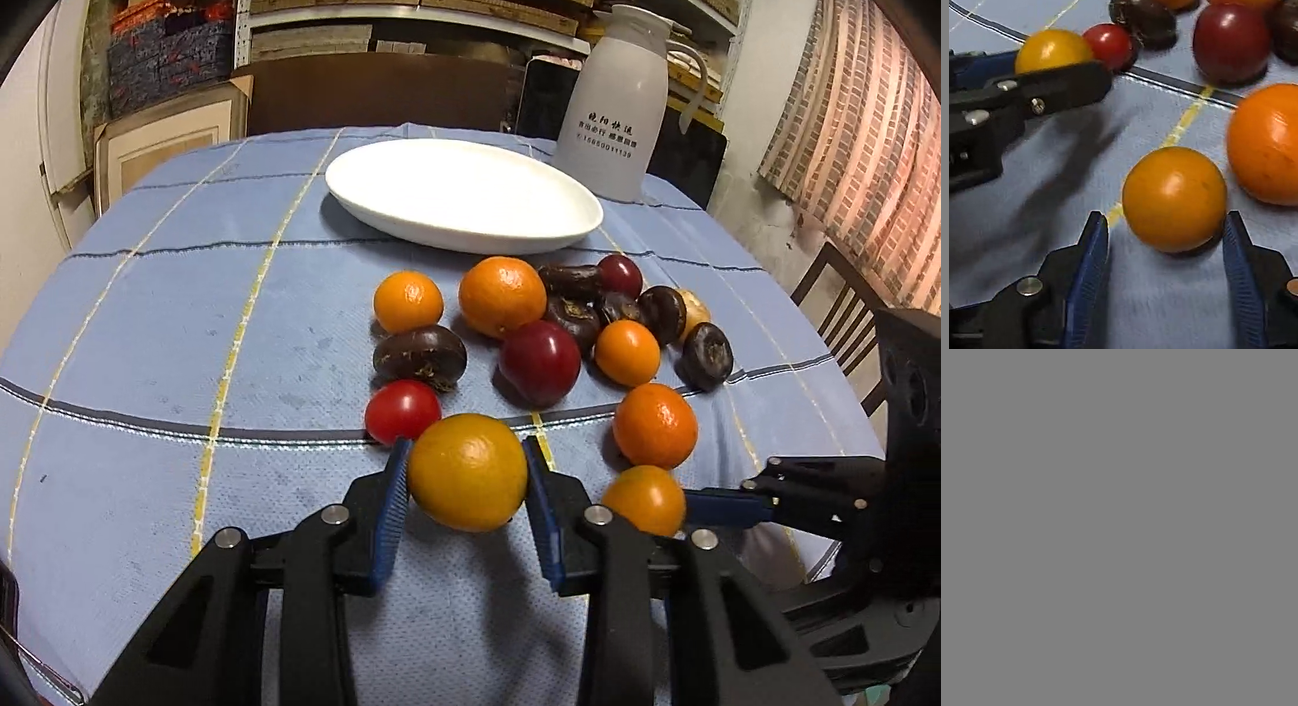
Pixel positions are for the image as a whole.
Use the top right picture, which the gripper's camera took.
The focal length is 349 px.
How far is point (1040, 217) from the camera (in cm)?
15.4
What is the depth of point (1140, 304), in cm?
11.9
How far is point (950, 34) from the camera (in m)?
0.32
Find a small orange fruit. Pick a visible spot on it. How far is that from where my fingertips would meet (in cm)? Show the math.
Where the fingertips would meet: at (1169, 228), depth ~ 12.9 cm
Small orange fruit: at (1174, 199), depth ~ 10.7 cm
Ahead = object depth - fingertip depth = 10.7 - 12.9 = -2.2 cm
Right of the fingertips ~ 0.1 cm
Down from the fingertips ~ -1.6 cm
Total distance = sqrt(ahead**2 + right**2 + down**2) = sqrt((-2.2)**2 + 0.1**2 + (-1.6)**2) = 2.7 cm
